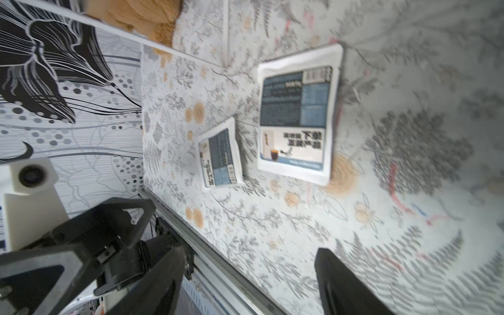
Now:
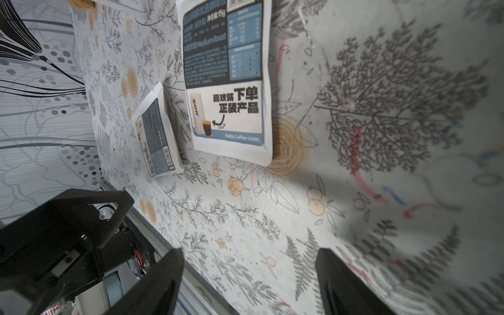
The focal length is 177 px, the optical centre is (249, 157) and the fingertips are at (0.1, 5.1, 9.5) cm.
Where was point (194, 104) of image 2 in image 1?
[265, 137]
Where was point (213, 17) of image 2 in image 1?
[290, 84]
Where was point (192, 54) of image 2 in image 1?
[269, 104]
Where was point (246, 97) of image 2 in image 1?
[311, 137]
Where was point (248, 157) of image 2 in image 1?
[308, 178]
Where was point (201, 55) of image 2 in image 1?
[277, 106]
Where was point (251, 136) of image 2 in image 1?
[313, 163]
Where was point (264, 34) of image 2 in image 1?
[329, 101]
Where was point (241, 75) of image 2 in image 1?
[309, 123]
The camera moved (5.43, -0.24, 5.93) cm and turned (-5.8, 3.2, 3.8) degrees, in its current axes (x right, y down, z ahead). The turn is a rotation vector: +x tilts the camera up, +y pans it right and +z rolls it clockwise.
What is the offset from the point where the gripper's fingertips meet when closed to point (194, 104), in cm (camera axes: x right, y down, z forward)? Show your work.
Same point in image 1: (265, 137)
Lens distortion: small
Corrected for the turn = (265, 137) rotated by (5.8, -3.2, -3.8) degrees = (253, 118)
Parallax in x = 253 - 194 = 59 px
Pixels from centre = 253 - 249 = 4 px
Depth = (focal length × move right - pixels from centre × move ahead) / parallax = (177 × 5.43 - 4 × 5.93) / 59 = (961.11 - 23.72) / 59 = 937.39 / 59 = 15.9 cm
Right of the camera ≈ -5.0 cm
Down from the camera ≈ -4.5 cm
From the fingertips = (right, down, depth) - fingertips = (-5.0, -4.5, 15.9) - (0.1, 5.1, 9.5) = (-5.1, -9.6, 6.4) cm
Between the fingers? no
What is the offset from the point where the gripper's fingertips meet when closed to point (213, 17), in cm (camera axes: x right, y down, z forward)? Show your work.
Same point in image 1: (290, 84)
Lens distortion: small
Corrected for the turn = (290, 84) rotated by (5.8, -3.2, -3.8) degrees = (276, 61)
Parallax in x = 276 - 213 = 63 px
Pixels from centre = 276 - 249 = 27 px
Depth = (focal length × move right - pixels from centre × move ahead) / parallax = (177 × 5.43 - 27 × 5.93) / 63 = (961.11 - 160.11) / 63 = 801 / 63 = 12.7 cm
Right of the camera ≈ -2.6 cm
Down from the camera ≈ -9.4 cm
From the fingertips = (right, down, depth) - fingertips = (-2.6, -9.4, 12.7) - (0.1, 5.1, 9.5) = (-2.7, -14.5, 3.2) cm
Between the fingers? no
